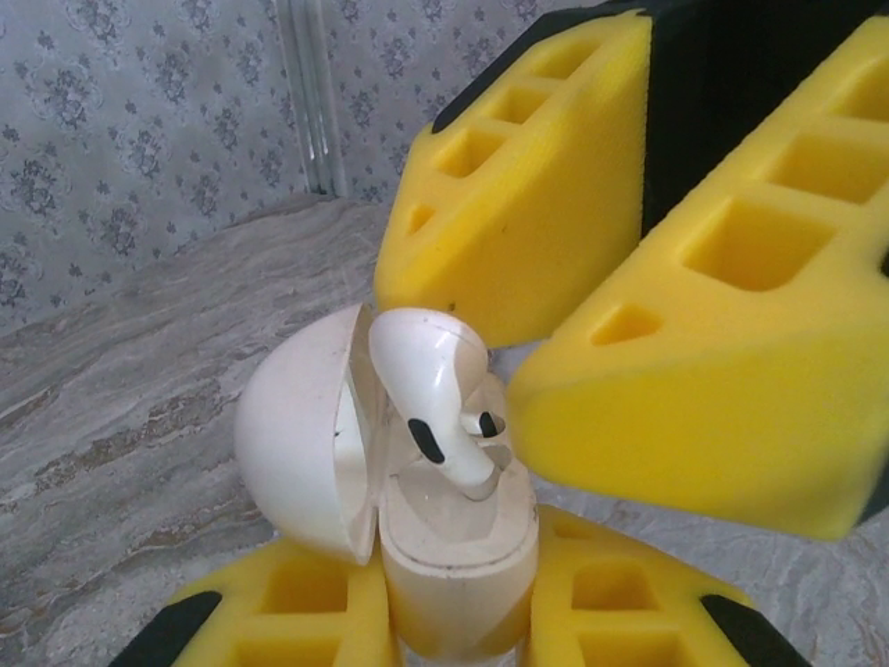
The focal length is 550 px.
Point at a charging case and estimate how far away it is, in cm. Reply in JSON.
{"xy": [335, 471], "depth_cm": 6.0}
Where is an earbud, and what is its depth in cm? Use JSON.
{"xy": [431, 360], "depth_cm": 6.0}
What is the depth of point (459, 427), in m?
0.063
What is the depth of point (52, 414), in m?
0.372
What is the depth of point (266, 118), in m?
0.695
